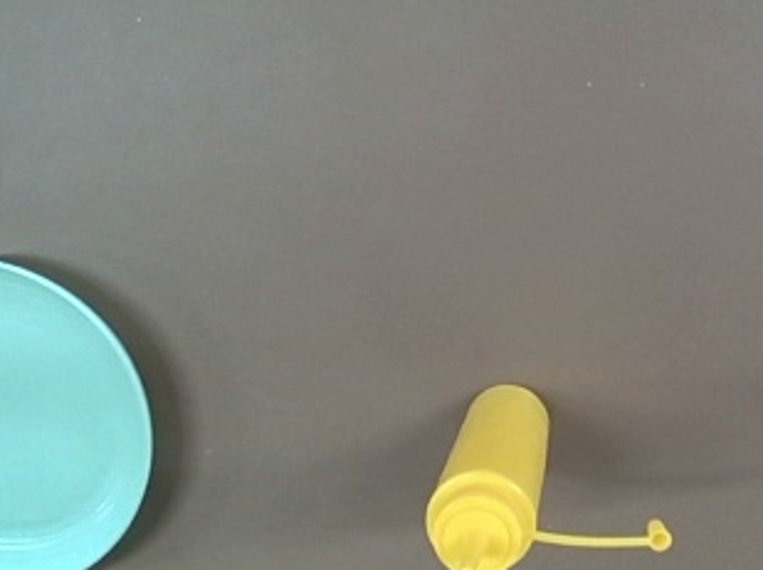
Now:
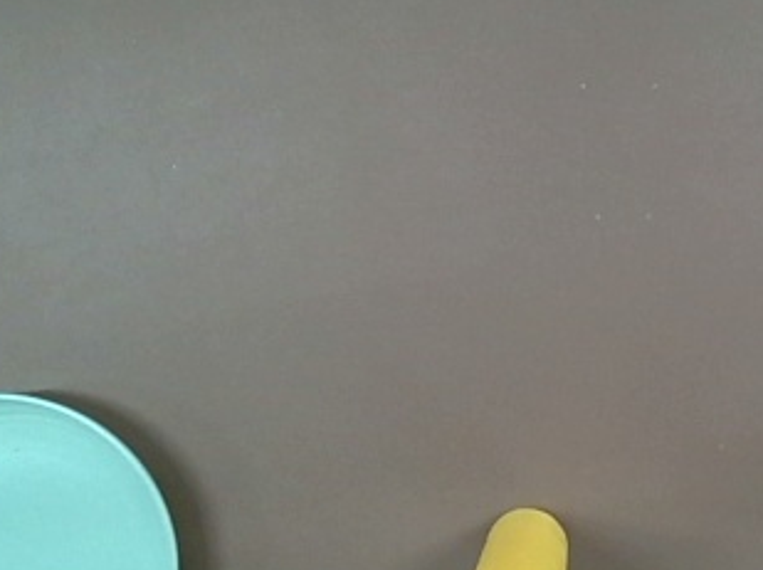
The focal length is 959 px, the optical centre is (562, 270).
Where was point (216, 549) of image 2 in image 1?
[189, 419]
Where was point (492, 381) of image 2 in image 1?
[475, 254]
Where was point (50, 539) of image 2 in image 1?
[20, 405]
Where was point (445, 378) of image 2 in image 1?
[426, 250]
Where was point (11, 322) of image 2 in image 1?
out of view
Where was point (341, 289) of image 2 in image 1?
[318, 155]
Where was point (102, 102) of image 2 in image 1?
out of view
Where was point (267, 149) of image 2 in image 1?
[238, 2]
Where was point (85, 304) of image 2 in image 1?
[48, 165]
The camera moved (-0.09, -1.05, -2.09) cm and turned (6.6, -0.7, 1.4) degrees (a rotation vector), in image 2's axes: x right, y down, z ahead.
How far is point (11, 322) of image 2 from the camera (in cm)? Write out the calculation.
Match in image 1: out of view, so can't triangulate
Depth ≈ 55.5 cm
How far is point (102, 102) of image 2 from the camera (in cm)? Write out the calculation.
Match in image 1: out of view, so can't triangulate
Depth ≈ 54.6 cm
